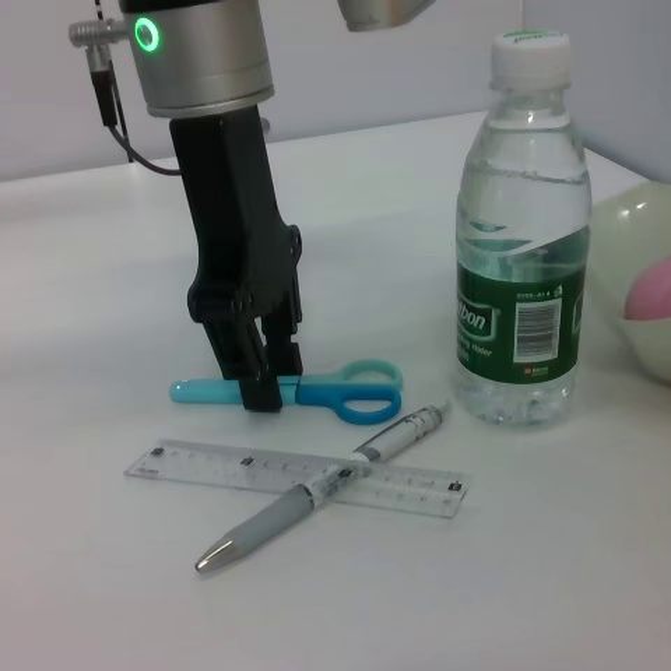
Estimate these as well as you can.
Q1. If the photo were cut vertically halfway between the scissors and the bottle seen at <523, 210>, would the scissors be on the right or left piece?
A1. Left.

Q2. Project the centers of the scissors and the bottle seen at <523, 210> onto the image's horizontal axis. Which end of the resulting interval, right or left, comes from the scissors?
A2. Left.

